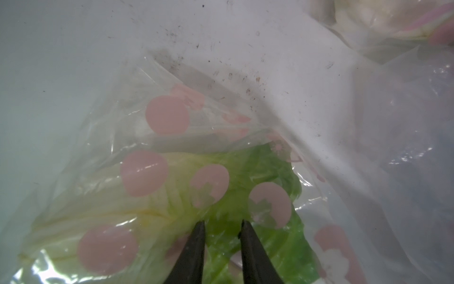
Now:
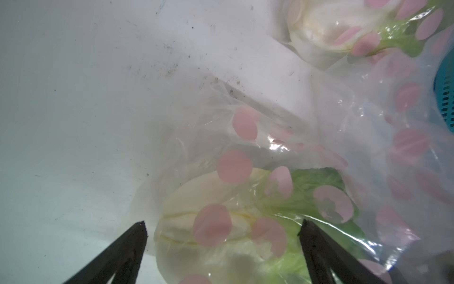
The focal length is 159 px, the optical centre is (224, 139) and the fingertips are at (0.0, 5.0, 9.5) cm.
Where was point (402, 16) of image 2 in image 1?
out of view
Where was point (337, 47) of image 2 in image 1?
[407, 32]
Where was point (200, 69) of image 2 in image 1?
[211, 62]
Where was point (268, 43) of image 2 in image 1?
[304, 25]
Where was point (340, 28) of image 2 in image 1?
[421, 6]
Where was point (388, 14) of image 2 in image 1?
out of view
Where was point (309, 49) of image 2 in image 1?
[363, 34]
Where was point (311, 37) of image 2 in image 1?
[371, 19]
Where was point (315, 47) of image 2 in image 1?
[373, 32]
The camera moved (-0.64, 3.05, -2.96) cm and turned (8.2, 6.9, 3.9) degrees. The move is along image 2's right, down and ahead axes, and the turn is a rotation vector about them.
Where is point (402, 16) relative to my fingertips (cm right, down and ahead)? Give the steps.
Match in image 1: out of view, so can't triangulate
Estimated depth ≈ 15.5 cm
Right of the camera ≈ 17.4 cm
Down from the camera ≈ -11.2 cm
Offset = (right, down, depth) - fingertips = (17.4, -11.2, 15.5) - (0.0, 5.0, 9.5) = (17.4, -16.2, 6.0) cm
Between the fingers? no
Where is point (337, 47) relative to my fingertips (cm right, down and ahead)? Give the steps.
Match in image 1: (407, 32)
Lens distortion: small, but non-square pixels can throw off triangulation
Estimated depth ≈ 17.8 cm
Right of the camera ≈ 12.7 cm
Down from the camera ≈ -9.7 cm
Offset = (right, down, depth) - fingertips = (12.7, -9.7, 17.8) - (0.0, 5.0, 9.5) = (12.7, -14.7, 8.3) cm
Between the fingers? no
